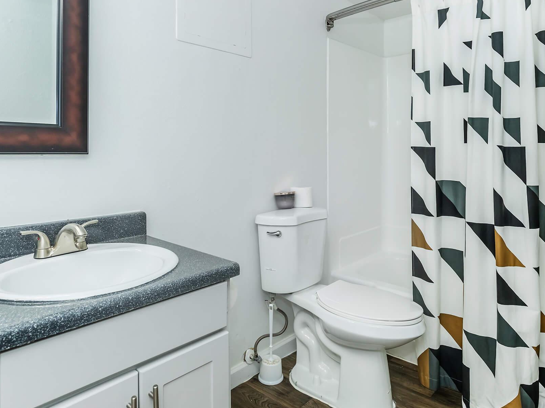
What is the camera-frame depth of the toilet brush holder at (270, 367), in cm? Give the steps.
Opposite edges: (270, 354), (270, 385)
Actual span across the view: about 15.6 cm
Span in the image = 385 - 354 = 31 px
Focal length: about 400 px
Distance = focal length * actual span / span in the image = 400 * 15.6 / 31 = 201.3 cm
